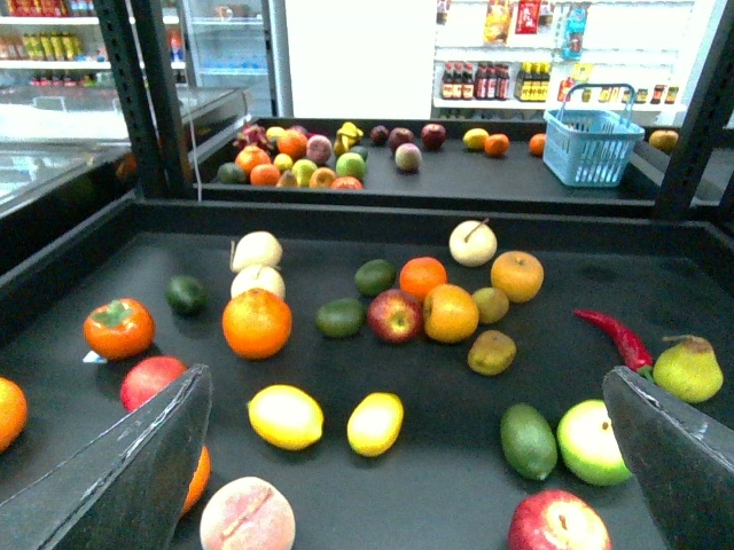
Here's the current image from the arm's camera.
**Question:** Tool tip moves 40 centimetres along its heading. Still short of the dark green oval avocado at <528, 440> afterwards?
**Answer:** No.

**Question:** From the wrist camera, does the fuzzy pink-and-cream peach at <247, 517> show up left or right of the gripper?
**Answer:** Left.

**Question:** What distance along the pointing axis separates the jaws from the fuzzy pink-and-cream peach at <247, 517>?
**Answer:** About 15.5 centimetres.

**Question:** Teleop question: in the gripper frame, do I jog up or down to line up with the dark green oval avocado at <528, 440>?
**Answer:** Down.

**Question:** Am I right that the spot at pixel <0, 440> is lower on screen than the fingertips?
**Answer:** Yes.

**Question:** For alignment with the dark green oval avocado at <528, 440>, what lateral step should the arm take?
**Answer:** Right 16.3 centimetres.

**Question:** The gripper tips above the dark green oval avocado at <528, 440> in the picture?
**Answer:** Yes.

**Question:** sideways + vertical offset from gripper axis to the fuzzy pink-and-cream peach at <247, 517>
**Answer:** Left 11.0 centimetres, down 29.6 centimetres.

